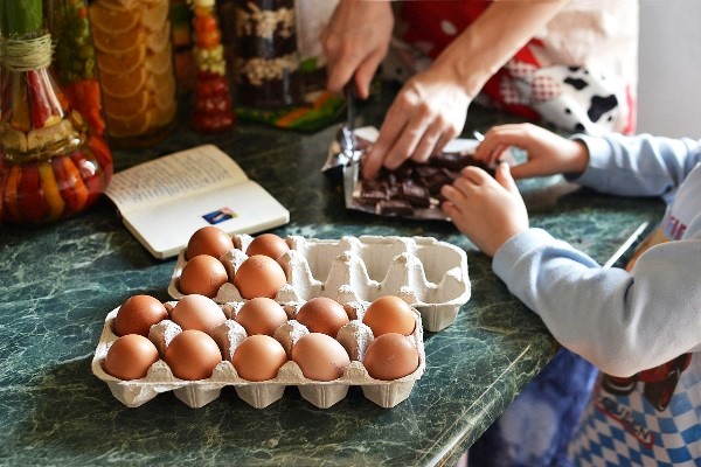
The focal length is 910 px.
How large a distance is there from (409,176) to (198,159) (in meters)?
0.38

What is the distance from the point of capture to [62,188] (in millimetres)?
1356

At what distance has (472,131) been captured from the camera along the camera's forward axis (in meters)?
1.74

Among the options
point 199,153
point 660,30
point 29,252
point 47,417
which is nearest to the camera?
point 47,417

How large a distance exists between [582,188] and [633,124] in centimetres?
33

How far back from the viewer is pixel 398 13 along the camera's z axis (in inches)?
72.7

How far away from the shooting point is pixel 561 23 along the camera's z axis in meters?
1.67

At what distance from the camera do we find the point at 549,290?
1178 mm

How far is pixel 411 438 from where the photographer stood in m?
1.00

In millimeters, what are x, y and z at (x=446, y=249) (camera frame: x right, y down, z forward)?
(133, 22, 1247)

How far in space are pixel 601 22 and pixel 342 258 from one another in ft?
2.61

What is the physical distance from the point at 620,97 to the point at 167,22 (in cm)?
84

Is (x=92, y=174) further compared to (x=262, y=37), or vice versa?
(x=262, y=37)

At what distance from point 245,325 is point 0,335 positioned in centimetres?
34

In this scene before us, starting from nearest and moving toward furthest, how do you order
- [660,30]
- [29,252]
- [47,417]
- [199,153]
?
[47,417]
[29,252]
[199,153]
[660,30]

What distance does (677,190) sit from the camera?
1.43 meters

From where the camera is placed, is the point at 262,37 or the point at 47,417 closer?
the point at 47,417

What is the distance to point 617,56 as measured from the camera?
1.71 m

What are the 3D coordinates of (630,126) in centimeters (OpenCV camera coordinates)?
(54, -21, 176)

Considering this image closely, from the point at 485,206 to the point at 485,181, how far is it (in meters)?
0.06

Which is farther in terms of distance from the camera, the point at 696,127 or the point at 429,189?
the point at 696,127

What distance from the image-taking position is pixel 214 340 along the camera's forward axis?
3.44 feet

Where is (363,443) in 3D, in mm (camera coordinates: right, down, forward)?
(15, 230, 991)
